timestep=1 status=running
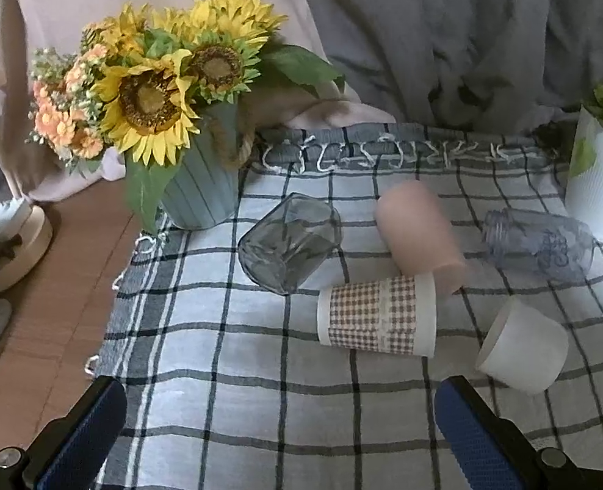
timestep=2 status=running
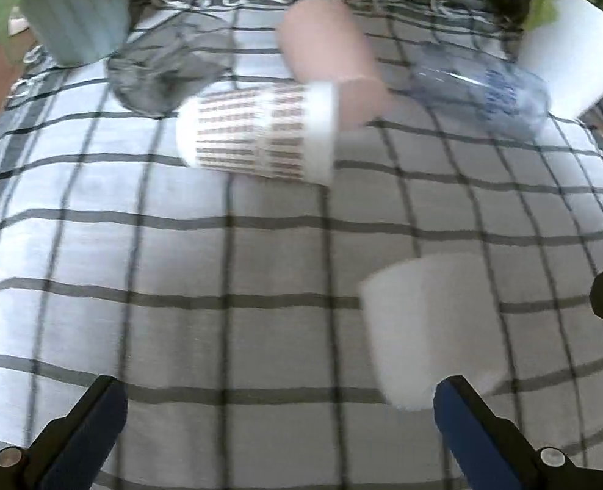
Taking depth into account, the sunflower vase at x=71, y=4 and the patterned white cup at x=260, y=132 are 25 centimetres apart.
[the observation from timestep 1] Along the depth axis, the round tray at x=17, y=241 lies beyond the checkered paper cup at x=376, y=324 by 15 centimetres.
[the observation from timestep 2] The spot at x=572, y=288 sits 24 centimetres from the camera.
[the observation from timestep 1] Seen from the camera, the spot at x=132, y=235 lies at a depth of 47 centimetres.
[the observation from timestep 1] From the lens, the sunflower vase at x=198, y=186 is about 40 centimetres away.
